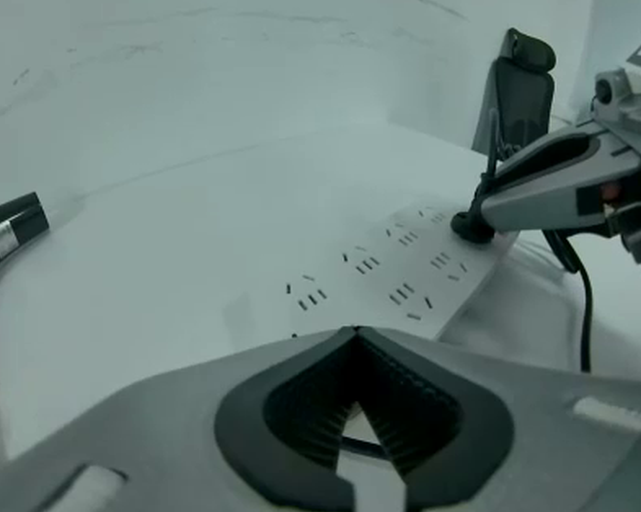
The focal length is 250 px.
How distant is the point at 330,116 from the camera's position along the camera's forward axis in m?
0.431

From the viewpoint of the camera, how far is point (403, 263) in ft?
0.527

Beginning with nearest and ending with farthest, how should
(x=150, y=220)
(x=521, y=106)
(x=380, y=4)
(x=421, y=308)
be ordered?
(x=421, y=308) < (x=150, y=220) < (x=380, y=4) < (x=521, y=106)

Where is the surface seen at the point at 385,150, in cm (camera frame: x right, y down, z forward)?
(10.7, -17.6, 37.6)

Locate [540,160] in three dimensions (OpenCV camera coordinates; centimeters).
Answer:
(15.5, -6.3, 12.3)

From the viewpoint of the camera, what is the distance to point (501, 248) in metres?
0.160

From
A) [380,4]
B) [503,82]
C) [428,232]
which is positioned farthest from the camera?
[503,82]

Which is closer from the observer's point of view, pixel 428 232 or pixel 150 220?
pixel 428 232

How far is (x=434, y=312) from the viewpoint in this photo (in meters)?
0.140

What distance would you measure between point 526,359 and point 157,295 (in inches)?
10.40

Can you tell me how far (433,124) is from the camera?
2.115 ft

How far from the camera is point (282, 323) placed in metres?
0.143

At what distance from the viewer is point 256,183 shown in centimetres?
29.1

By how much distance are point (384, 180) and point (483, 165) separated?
207 mm

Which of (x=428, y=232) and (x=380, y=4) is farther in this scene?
(x=380, y=4)

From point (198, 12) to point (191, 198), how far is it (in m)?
0.247

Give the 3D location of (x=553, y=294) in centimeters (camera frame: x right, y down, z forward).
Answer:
(19.8, 4.3, 16.0)

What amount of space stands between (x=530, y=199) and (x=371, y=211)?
0.159 metres

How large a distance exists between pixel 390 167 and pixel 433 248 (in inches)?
7.96

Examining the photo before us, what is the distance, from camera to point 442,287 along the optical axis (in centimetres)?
14.7

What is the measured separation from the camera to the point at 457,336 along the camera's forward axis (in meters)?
0.147

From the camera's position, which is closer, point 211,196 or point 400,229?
point 400,229

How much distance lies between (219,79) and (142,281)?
287 mm
